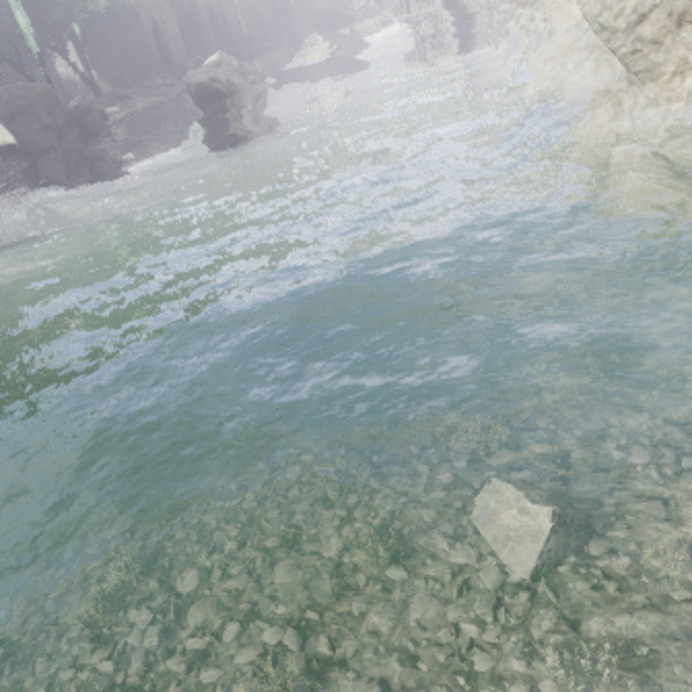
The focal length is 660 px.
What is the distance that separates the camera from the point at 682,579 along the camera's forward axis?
4070mm

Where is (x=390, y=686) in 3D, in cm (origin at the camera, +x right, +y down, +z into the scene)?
(26, 209, 387)

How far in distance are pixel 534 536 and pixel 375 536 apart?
1.23 m

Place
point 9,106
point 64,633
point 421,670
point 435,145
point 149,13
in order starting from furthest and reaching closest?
point 149,13 → point 9,106 → point 435,145 → point 64,633 → point 421,670

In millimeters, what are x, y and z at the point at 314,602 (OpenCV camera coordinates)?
(-238, 1853, 4566)

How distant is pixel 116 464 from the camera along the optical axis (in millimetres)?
7236

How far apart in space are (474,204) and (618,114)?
3308 millimetres

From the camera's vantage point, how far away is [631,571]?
422 centimetres

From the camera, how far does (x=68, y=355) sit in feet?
33.4

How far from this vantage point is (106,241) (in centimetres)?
1723

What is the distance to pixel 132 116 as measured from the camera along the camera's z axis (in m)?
44.2

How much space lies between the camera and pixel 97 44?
56.5 meters

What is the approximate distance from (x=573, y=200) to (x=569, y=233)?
52cm

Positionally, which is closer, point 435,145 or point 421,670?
point 421,670

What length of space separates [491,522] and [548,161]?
964 cm

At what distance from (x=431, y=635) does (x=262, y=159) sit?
20861mm

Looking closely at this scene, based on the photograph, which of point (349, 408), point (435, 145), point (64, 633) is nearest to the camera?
point (64, 633)

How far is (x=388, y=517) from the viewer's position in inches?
206

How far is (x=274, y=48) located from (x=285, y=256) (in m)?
68.4

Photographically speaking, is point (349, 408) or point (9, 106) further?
point (9, 106)

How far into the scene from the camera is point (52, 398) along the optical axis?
31.4 ft

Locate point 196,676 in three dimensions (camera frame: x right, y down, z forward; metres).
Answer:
(-1.04, 2.31, 4.31)

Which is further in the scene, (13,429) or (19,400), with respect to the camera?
(19,400)
